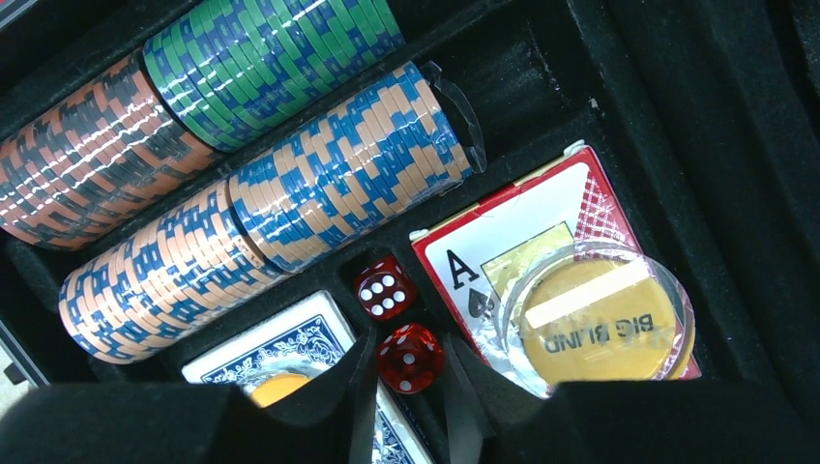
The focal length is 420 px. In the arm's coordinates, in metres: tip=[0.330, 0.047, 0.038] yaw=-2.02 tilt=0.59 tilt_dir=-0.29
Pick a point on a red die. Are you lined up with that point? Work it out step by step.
Red die: at (408, 352)
Going straight down, the gripper lands at: (411, 340)
Error right in the picture ~ 0.000 m
Error up in the picture ~ -0.004 m
Picture right, in the arm's axes = (cos(yaw), sin(yaw)) = (cos(-2.02), sin(-2.02)) = (-0.434, -0.901)
Picture up, in the arm's axes = (-sin(yaw), cos(yaw)) = (0.901, -0.434)
Move = error right * picture right + error up * picture up = 0.000 * (-0.434, -0.901) + (-0.004) * (0.901, -0.434) = (-0.004, 0.002) m
Target = tip + move = (0.330, 0.047) + (-0.004, 0.002) = (0.326, 0.049) m
Distance to move = sqrt((-0.004)**2 + 0.002**2) = 0.004 m
Lined up (within 0.02 m)? 0.004 < 0.02, so yes
